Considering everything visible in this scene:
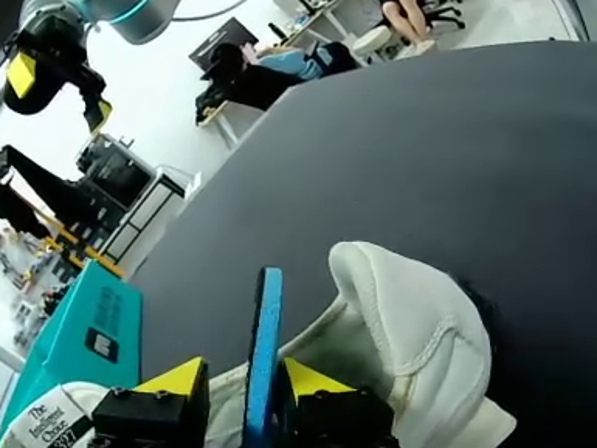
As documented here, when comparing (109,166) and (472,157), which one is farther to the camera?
(109,166)

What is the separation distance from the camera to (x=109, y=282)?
560mm

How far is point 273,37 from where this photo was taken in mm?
2785

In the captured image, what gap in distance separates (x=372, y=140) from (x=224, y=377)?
33.8 cm

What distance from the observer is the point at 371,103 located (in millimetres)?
468

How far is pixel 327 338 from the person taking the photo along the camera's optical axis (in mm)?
141

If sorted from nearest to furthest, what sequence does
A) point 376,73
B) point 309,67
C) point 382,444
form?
point 382,444
point 376,73
point 309,67

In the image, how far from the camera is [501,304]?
16.5cm

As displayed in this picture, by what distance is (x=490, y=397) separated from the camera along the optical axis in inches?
5.26

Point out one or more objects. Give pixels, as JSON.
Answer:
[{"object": "blue insole", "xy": [262, 369]}]

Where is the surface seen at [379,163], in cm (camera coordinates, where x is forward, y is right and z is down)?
(35.5, 9.1, -6.7)

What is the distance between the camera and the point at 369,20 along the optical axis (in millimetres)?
2844

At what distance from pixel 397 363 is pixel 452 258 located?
0.496 ft

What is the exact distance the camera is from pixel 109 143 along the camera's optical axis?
2.235 metres

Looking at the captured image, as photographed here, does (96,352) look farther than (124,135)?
No

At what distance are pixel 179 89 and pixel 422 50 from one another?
6.830 ft

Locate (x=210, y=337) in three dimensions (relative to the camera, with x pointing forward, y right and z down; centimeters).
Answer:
(35.5, -10.0, 13.2)

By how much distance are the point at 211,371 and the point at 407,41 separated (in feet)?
10.270
